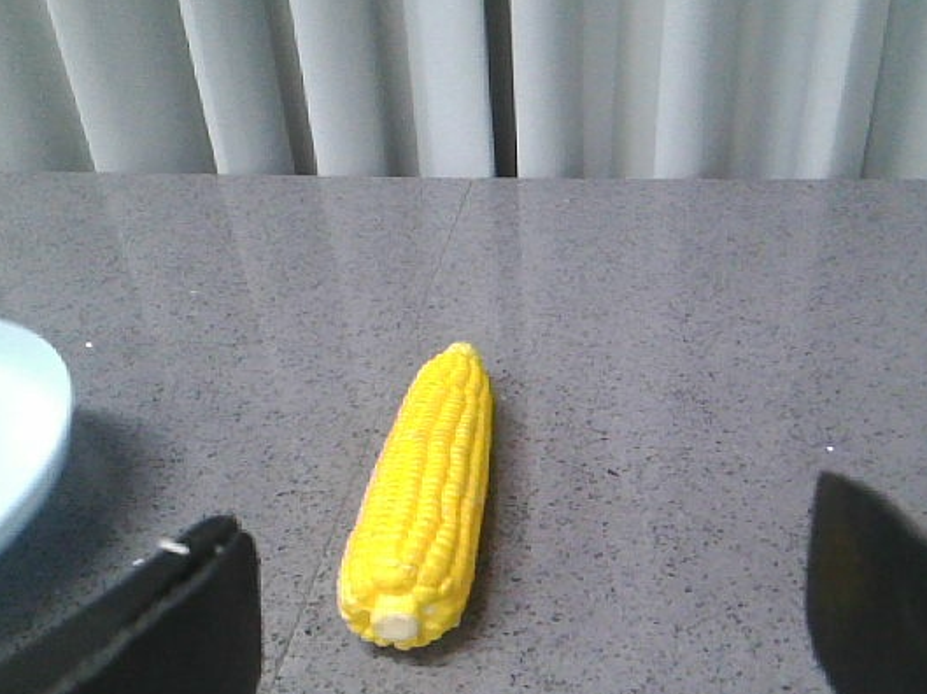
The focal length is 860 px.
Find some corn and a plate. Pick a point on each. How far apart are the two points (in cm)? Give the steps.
Corn: pixel (409, 561), depth ≈ 30.5 cm
Plate: pixel (20, 382), depth ≈ 42.3 cm
Offset in the image plane ≈ 21.2 cm
Depth offset = 42.3 - 30.5 = 11.8 cm
Total distance = sqrt(offset in the image plane^2 + depth offset^2) = sqrt(21.2^2 + 11.8^2) = 24.3 cm
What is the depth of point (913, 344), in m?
0.49
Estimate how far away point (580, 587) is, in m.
0.35
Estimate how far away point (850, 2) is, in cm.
61.9
